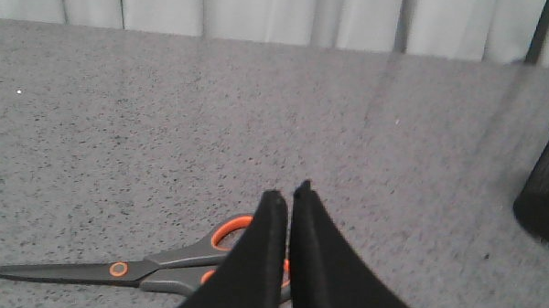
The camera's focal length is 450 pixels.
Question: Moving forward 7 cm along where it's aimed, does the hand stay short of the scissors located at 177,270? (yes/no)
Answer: yes

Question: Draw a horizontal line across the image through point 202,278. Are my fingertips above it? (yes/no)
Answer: Yes.

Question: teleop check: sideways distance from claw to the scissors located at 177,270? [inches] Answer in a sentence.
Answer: The lateral offset of the scissors located at 177,270 from the gripper fingertips is 3 in left.

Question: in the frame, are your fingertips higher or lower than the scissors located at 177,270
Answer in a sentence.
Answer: In the frame, the fingertips appear higher than the scissors located at 177,270.

